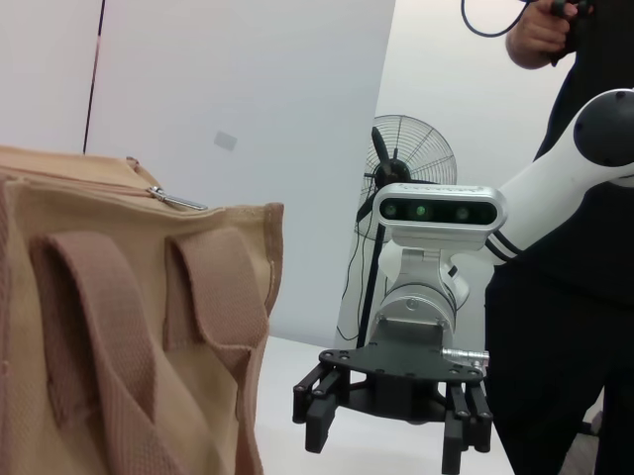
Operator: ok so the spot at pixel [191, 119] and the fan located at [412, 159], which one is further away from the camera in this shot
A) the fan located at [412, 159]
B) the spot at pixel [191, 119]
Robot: A
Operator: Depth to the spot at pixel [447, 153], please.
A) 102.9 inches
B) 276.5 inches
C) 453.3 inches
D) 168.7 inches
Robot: A
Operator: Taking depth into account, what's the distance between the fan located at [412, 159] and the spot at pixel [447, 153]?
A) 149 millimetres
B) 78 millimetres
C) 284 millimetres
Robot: A
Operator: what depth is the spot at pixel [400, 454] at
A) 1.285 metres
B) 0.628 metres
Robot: B
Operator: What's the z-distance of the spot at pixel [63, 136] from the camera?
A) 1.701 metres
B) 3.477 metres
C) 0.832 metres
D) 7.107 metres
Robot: C
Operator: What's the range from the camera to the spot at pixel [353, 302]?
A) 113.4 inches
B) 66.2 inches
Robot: A
